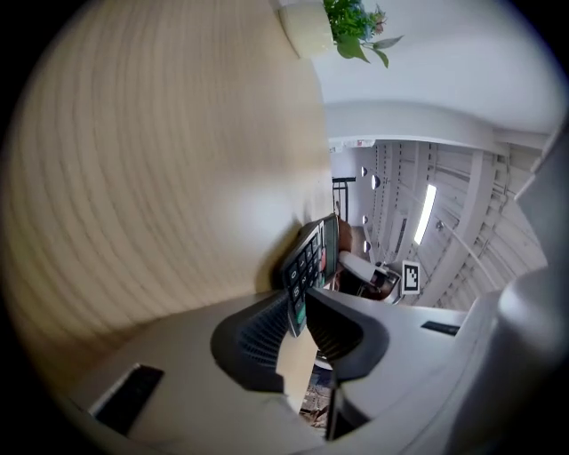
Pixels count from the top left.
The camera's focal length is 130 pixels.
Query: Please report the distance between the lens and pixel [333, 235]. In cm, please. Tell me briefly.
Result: The depth is 20.3 cm.
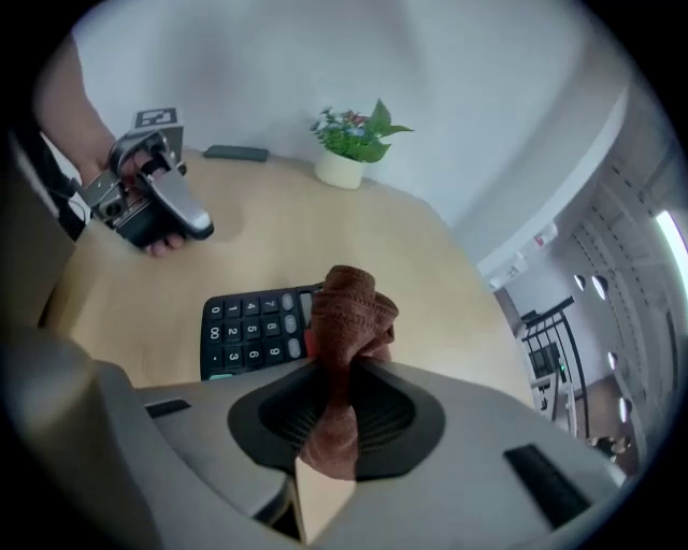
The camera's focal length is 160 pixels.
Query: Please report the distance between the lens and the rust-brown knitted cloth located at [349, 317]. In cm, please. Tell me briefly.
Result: The depth is 9.5 cm.
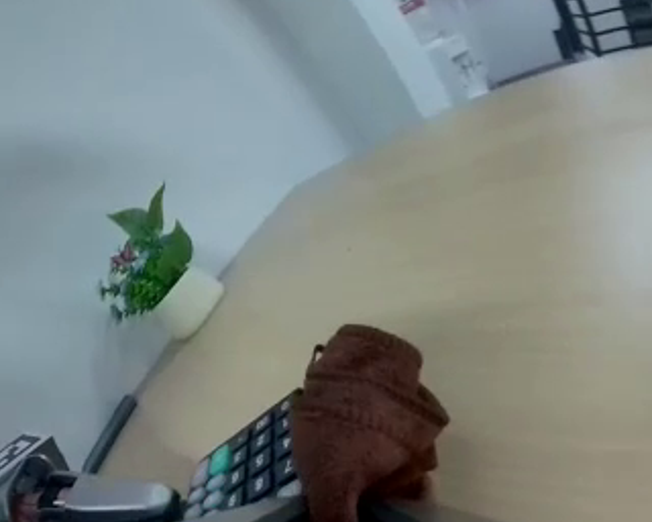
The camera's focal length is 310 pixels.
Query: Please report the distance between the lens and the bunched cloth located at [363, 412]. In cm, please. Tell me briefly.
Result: The depth is 8.8 cm.
